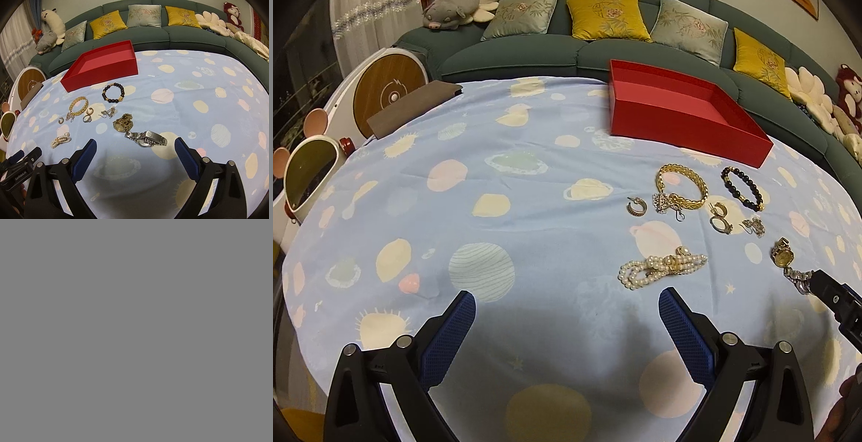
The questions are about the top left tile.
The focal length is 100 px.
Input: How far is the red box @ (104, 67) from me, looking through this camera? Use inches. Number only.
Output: 9.7
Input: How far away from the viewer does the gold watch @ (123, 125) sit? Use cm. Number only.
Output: 16.5
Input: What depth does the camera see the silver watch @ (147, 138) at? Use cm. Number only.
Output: 14.5
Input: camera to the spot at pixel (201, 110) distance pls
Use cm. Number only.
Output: 17.1
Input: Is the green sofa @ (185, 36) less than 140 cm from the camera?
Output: Yes
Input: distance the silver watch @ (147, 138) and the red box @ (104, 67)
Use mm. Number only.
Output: 205
